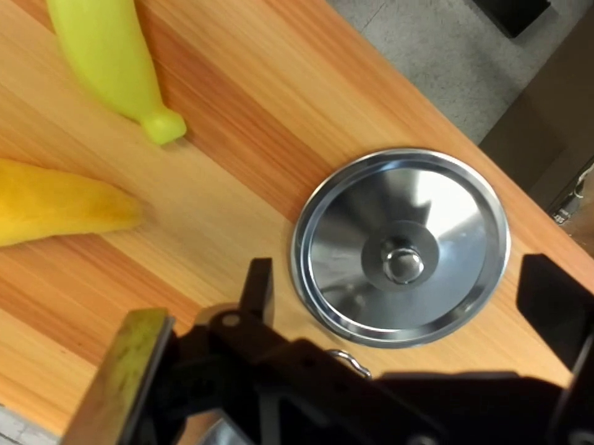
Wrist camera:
Q1. how far away is the knob at pixel 403,265 from the camera in this shot
A1. 8.2 in

Q2. Which object, point 515,94 or point 58,148, has more distance to the camera?
A2. Point 515,94

Q3. From where this photo was taken, how far away is point 521,223?
A3. 8.1 in

Q4. In this picture, how far from the camera is point 572,406?
A4. 2.9 in

